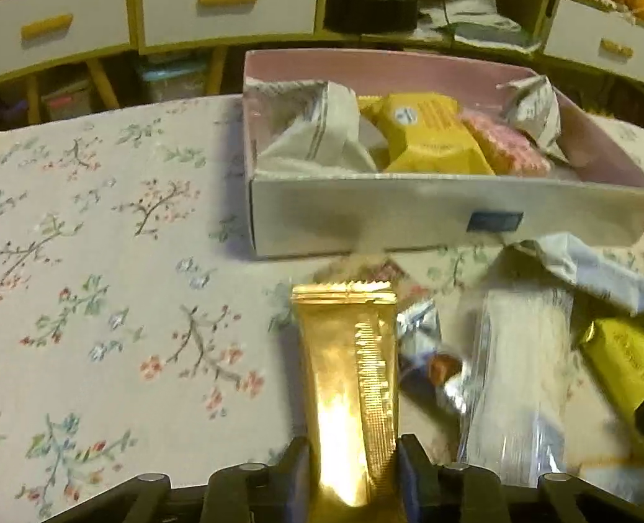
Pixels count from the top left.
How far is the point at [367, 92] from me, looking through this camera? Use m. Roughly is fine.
The point at [367, 92] sits about 0.37 m away.
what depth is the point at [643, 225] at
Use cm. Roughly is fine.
The camera is 25 cm from the point at [643, 225].
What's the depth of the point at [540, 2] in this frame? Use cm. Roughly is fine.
I'd say 92 cm.
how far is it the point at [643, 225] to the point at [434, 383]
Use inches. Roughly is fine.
Around 8 in.
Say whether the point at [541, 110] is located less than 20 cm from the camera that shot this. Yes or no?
no
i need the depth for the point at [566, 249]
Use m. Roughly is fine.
Its depth is about 0.19 m.
